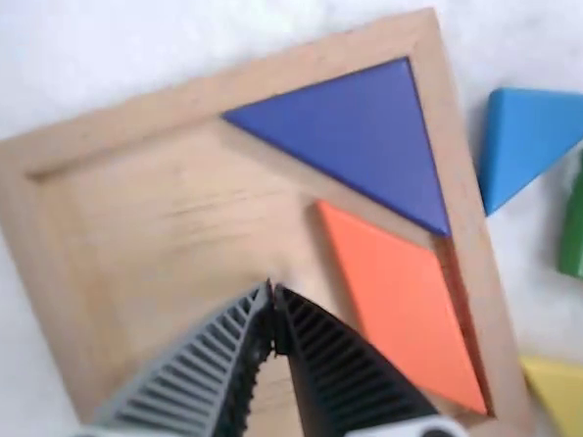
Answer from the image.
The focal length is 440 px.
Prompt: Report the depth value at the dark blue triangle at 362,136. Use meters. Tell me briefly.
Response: The depth of the dark blue triangle at 362,136 is 0.113 m.

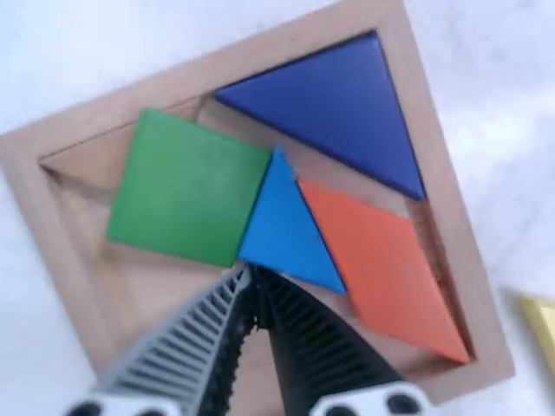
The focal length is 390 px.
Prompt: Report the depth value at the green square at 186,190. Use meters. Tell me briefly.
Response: The depth of the green square at 186,190 is 0.111 m.

